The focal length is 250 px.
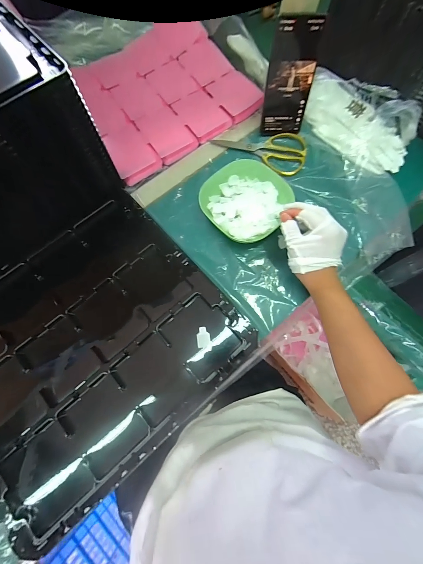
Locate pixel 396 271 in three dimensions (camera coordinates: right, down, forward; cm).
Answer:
(59.3, -3.4, 80.8)

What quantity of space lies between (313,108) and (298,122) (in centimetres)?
4.6

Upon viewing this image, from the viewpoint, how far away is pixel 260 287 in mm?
408

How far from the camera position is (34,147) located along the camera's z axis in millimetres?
309

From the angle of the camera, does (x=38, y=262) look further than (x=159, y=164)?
No

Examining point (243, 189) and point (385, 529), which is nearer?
point (385, 529)

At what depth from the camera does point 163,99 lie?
511 mm

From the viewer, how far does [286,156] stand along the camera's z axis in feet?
1.582

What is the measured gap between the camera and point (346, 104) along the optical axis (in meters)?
0.464

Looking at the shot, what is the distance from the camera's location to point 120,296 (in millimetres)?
589

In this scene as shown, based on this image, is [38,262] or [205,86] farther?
[205,86]

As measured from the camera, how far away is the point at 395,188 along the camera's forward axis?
441 mm

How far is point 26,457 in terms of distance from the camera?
477mm

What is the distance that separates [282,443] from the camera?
1.244 feet

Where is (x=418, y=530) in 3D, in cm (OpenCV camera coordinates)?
(13.9, 16.7, 17.0)

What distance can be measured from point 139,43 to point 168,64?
0.326 ft

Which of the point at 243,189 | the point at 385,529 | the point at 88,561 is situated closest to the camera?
the point at 385,529

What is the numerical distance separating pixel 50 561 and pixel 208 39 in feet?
4.172

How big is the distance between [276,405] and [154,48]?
778 mm

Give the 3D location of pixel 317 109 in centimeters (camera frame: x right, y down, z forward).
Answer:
(20.4, -33.1, 48.7)

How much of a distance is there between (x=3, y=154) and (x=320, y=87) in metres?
0.537

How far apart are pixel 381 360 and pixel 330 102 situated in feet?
1.527

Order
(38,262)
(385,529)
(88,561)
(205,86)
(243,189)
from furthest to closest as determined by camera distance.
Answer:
(88,561)
(205,86)
(243,189)
(38,262)
(385,529)
